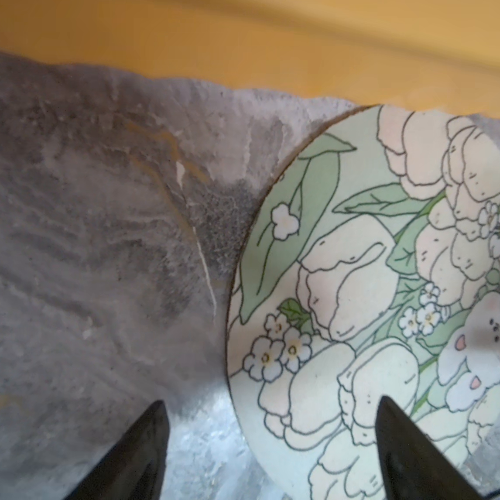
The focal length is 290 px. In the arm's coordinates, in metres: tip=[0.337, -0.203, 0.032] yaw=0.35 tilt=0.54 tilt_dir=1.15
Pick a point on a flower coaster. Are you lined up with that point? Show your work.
Flower coaster: pixel (373, 285)
Going straight down, the gripper lands at: (256, 380)
Error right in the image ≈ 0.053 m
Error up in the image ≈ 0.029 m
Image right, in the arm's axes = (cos(yaw), sin(yaw)) = (cos(0.35), sin(0.35)) = (0.939, 0.343)
Image up, in the arm's axes = (-sin(yaw), cos(yaw)) = (-0.343, 0.939)
Move = error right × image right + error up × image up = 0.053 × (0.939, 0.343) + 0.029 × (-0.343, 0.939) = (0.040, 0.045) m
Goal = tip + move = (0.337, -0.203) + (0.040, 0.045) = (0.377, -0.158) m
Length of the move = √(0.040² + 0.045²) = 0.060 m
Lined up (within 0.02 m)? 0.060 ≥ 0.02, so no
